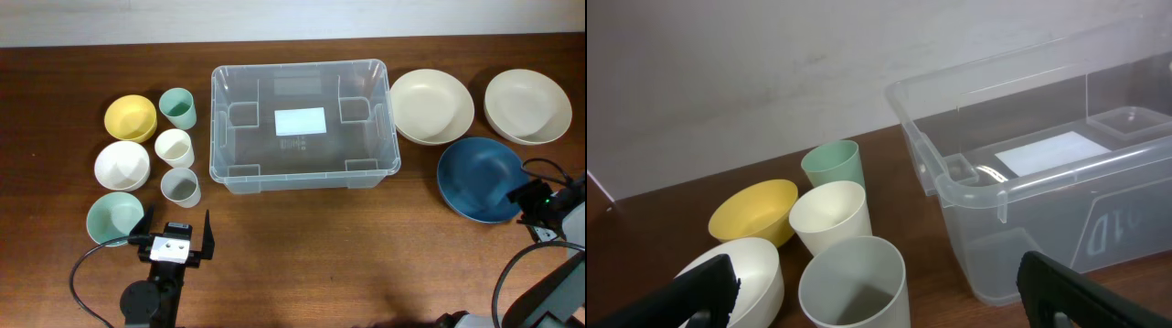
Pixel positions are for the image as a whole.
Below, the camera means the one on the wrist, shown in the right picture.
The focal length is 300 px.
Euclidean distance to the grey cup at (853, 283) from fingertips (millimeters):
170
